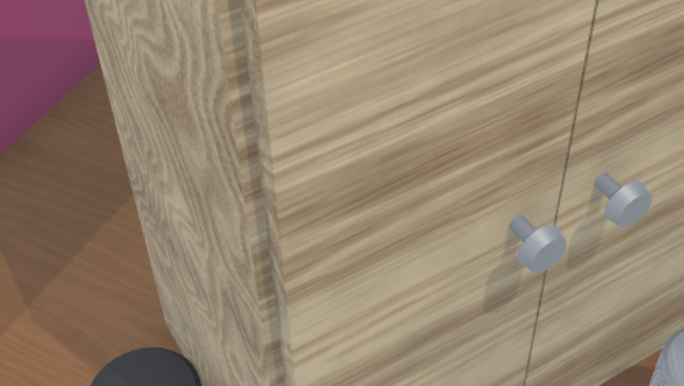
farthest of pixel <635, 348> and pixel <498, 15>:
pixel <635, 348>
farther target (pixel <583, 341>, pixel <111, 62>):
pixel <583, 341>
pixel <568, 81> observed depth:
48.8 centimetres
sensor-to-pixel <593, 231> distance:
60.3 centimetres
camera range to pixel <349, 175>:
44.4 centimetres
